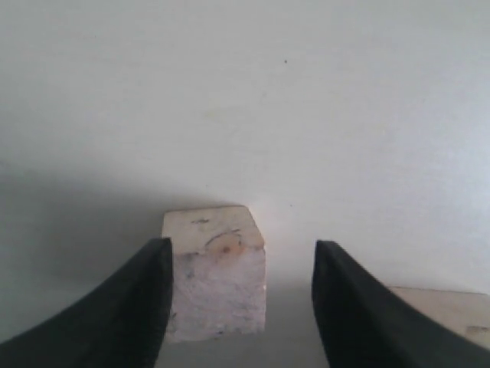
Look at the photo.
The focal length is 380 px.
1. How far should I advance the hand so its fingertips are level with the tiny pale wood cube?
approx. 0.015 meters
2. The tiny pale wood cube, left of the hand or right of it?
left
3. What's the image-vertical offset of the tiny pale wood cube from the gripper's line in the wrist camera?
0.026 meters down
